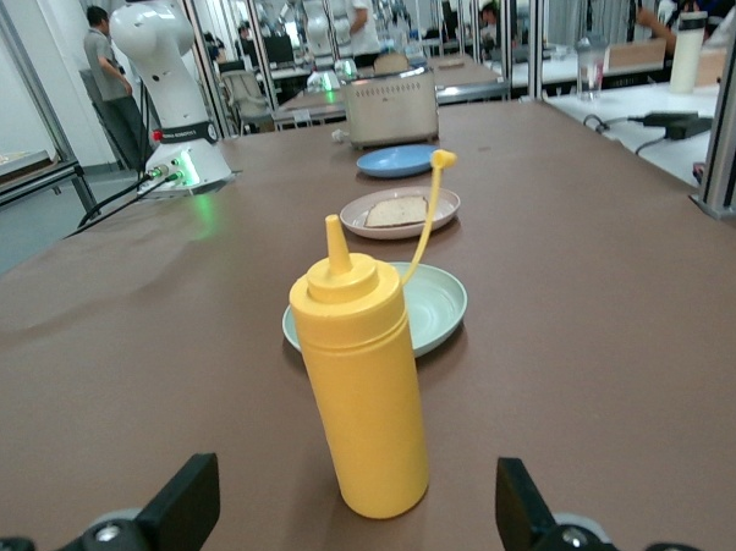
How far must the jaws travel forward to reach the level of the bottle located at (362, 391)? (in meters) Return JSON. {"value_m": 0.092}
